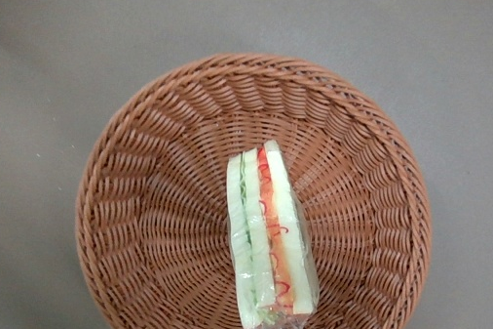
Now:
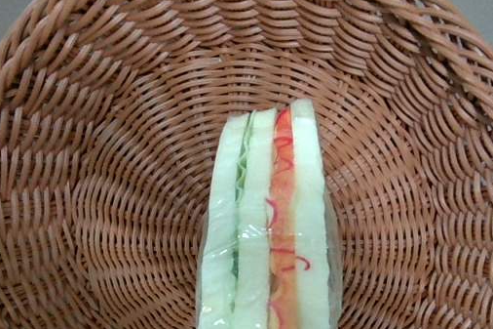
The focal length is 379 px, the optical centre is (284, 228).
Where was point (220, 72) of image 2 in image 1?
[219, 132]
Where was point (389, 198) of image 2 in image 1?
[336, 188]
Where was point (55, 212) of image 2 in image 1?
[130, 237]
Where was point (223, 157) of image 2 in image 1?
[230, 182]
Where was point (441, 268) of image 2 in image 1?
[380, 226]
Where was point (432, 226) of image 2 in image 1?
[368, 201]
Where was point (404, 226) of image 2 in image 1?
[350, 204]
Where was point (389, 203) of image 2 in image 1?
[337, 191]
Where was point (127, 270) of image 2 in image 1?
[181, 267]
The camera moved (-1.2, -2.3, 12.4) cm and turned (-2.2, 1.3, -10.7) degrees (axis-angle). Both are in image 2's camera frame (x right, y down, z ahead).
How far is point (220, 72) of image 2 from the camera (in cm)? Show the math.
Match in image 1: (219, 132)
Lens distortion: small
Without the rotation = (219, 132) rotated by (2.2, -1.3, 10.7) degrees = (230, 105)
Shift in y = 105 − 72 = 33 px
Pixels from centre = 105 − 228 = -123 px
Depth = (focal length × move down − pixels from centre × move ahead) / shift = (379 × (-2.3) − (-123) × 12.4) / 33 = (-871.7 − (-1525.2)) / 33 = 653.5 / 33 = 19.8 cm
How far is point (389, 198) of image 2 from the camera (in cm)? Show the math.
Match in image 1: (336, 188)
Lens distortion: small
Without the rotation = (336, 188) rotated by (2.2, -1.3, 10.7) degrees = (335, 183)
Shift in x = 335 − 389 = -54 px
Pixels from centre = 335 − 284 = 51 px
Depth = (focal length × move right − pixels from centre × move ahead) / shift = (379 × (-1.2) − 51 × 12.4) / (-54) = (-454.8 − 632.4) / (-54) = -1087.2 / (-54) = 20.1 cm
